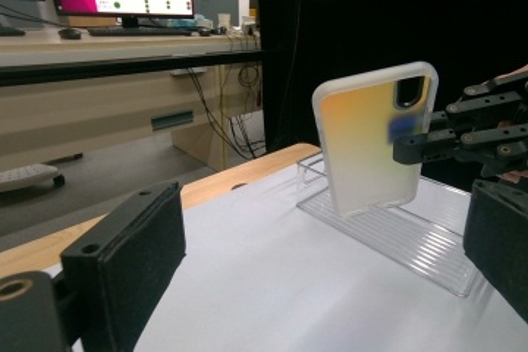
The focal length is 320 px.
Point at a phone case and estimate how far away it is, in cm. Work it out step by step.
Location: (363, 115)
Edges: (323, 150), (426, 129)
Apparent size = √((426 − 323)² + (150 − 129)²) = 105 px
Actual size ≈ 7.2 cm
Depth = focal length × actual size ÷ apparent size = 320 × 7.2 ÷ 105 = 21.9 cm
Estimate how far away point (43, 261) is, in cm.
38.4
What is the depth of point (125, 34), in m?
1.352
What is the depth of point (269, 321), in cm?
30.3
